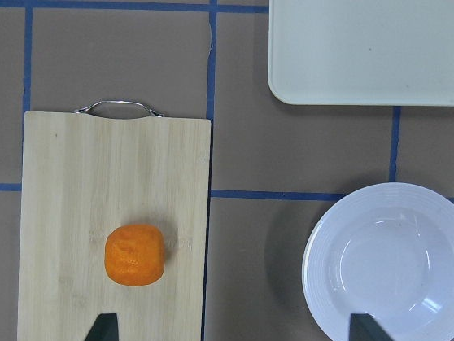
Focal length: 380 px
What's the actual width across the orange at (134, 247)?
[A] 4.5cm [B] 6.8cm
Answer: B
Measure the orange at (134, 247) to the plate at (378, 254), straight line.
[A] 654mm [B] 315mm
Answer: B
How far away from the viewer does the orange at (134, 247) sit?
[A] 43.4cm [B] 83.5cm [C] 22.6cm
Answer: A
